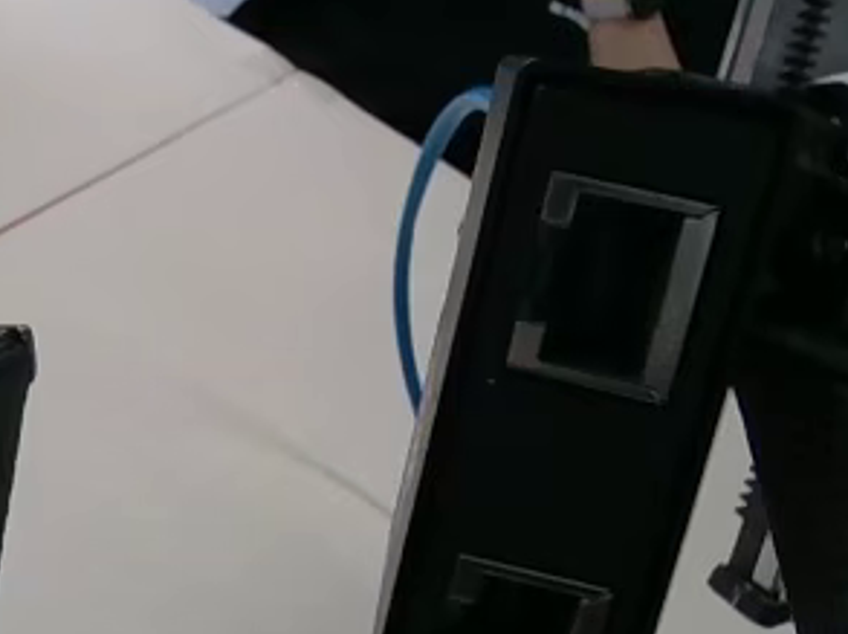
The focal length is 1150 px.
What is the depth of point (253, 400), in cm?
38.8
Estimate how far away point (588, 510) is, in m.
0.09
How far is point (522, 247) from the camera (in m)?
0.09
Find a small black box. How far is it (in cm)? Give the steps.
Location: (577, 450)
Edge pixels: (426, 410), (698, 480)
Apparent size = √((698 - 426)² + (480 - 410)²) = 281 px
Real size ≈ 2.2 cm
Depth = focal length × real size / apparent size = 1150 × 2.2 / 281 = 9.0 cm
